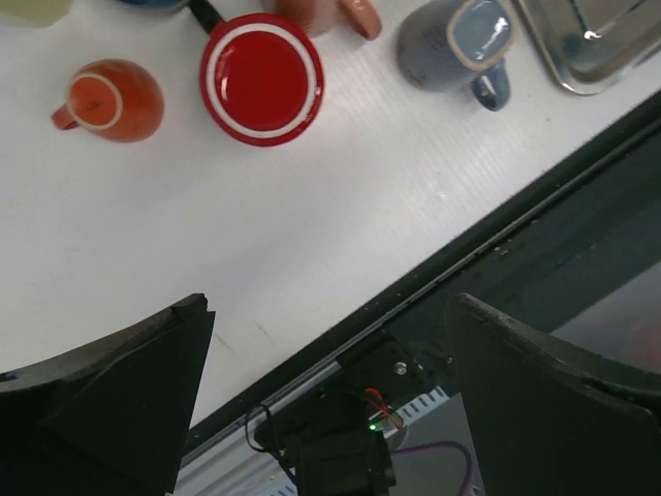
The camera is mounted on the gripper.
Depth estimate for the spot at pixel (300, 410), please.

approximately 0.449 metres

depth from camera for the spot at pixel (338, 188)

approximately 0.372 metres

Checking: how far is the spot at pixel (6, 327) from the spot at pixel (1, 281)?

approximately 0.049 metres

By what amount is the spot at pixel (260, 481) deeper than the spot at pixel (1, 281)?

approximately 0.110 metres

